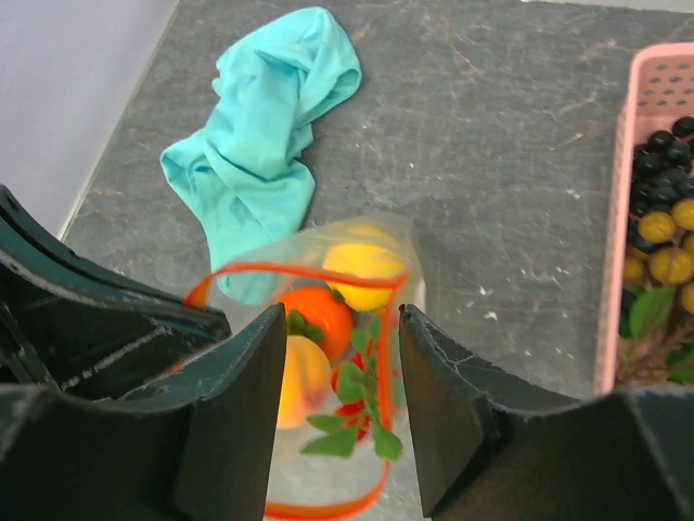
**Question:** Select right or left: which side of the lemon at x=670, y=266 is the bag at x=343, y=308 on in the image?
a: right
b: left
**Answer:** b

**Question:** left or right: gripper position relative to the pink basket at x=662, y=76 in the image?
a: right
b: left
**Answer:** b

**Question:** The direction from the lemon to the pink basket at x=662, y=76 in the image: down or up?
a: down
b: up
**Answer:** b

